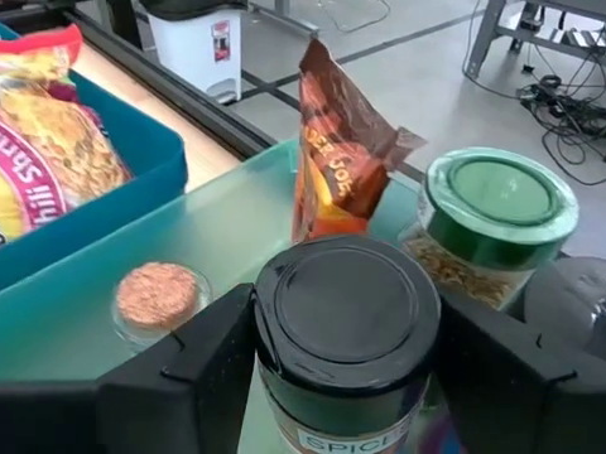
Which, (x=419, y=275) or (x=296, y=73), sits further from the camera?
(x=296, y=73)

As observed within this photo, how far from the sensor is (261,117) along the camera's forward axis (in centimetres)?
199.4

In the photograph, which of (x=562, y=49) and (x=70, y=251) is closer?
(x=70, y=251)

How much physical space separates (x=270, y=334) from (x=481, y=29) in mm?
2726

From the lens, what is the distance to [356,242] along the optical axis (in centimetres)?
10.1

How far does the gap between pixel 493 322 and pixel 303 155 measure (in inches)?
4.15

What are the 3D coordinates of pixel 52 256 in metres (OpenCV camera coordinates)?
(-0.102, 0.012, 0.165)

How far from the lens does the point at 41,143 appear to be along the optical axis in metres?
0.190

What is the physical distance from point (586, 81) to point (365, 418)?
2.877 m

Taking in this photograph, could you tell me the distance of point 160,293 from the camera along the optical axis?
0.150 meters

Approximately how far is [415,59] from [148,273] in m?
2.752

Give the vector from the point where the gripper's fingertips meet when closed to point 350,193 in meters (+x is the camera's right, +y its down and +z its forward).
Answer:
(0.007, -0.031, 0.033)

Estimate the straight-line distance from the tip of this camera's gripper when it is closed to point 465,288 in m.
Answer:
0.044

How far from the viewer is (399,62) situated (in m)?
2.535

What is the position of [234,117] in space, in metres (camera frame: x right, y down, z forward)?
(-0.053, -0.084, 0.315)

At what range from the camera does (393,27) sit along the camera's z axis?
2958 mm

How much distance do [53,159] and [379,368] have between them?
18.5 centimetres

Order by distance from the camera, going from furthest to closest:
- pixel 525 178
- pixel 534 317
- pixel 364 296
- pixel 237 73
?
pixel 237 73
pixel 534 317
pixel 525 178
pixel 364 296

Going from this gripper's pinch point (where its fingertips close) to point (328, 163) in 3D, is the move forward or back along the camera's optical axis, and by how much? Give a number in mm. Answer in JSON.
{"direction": "forward", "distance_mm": 41}

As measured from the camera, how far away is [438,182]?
12.0cm

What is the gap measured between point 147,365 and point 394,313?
0.050m

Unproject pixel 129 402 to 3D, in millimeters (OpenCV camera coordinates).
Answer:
(-19, 19, 43)

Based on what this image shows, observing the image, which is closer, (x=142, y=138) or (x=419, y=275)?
(x=419, y=275)

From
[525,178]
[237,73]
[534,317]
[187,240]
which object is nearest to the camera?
[525,178]

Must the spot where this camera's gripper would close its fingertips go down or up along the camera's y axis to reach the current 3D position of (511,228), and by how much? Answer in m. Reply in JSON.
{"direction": "up", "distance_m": 0.019}

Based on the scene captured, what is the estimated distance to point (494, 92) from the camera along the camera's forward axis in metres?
2.307

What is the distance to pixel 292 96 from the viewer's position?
2.146m
